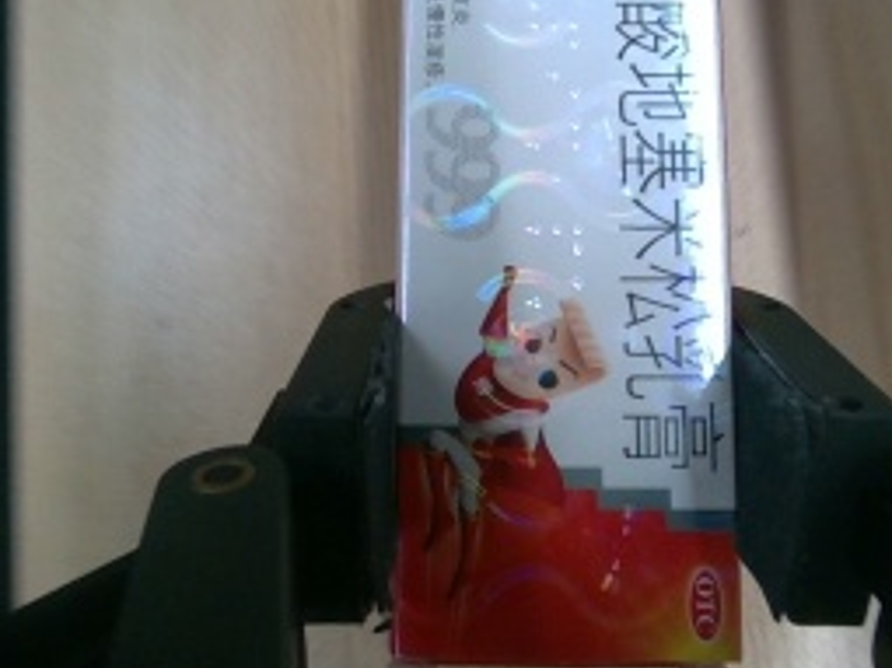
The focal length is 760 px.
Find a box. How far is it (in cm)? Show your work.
Pixel: (564, 288)
Endpoints: (404, 272), (725, 272)
Span in pixels = 725 - 404 = 321 px
Actual span ≈ 3.9 cm
Distance = focal length · actual span / span in pixels = 760 · 3.9 / 321 = 9.2 cm
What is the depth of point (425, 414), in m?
0.090
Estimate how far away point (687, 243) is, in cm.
9.2
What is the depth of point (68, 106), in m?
0.143
